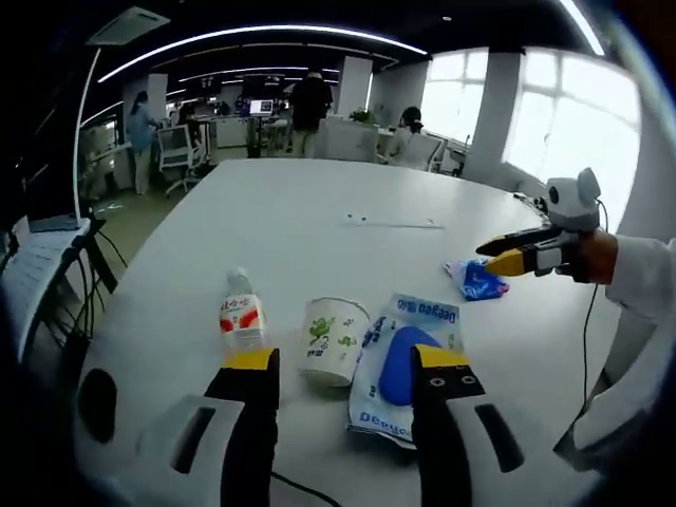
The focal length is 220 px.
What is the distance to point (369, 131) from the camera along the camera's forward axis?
1.493 m

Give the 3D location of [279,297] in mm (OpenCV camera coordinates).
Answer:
(-94, 64, 302)

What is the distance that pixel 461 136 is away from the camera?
2.835m

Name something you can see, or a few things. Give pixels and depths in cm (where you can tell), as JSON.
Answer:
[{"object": "red label", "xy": [244, 321], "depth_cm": 20.0}, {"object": "white table", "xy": [296, 232], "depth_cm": 44.2}, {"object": "printed paper cup", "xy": [335, 337], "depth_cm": 19.9}, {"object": "white sleeve", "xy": [646, 279]}, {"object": "black cable", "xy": [301, 487]}, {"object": "crumpled blue pack", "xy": [476, 279], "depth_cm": 37.7}]

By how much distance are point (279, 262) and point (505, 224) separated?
805mm

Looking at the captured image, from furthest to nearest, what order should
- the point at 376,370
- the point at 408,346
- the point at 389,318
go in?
the point at 389,318
the point at 408,346
the point at 376,370

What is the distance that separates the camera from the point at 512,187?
2032 mm

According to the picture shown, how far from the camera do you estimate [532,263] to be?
0.181 metres

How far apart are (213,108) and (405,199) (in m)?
3.318

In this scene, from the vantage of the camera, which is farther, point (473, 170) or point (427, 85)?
point (427, 85)

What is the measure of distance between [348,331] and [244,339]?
0.335ft

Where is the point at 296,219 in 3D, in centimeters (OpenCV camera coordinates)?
(-11.0, -7.3, 48.8)

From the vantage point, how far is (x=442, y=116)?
315.2 cm

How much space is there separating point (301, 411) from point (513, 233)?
34.3 cm

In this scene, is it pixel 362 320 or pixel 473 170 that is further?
pixel 473 170

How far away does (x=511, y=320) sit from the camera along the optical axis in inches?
12.15

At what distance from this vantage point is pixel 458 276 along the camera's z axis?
1.221ft

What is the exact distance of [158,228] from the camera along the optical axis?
1.271ft
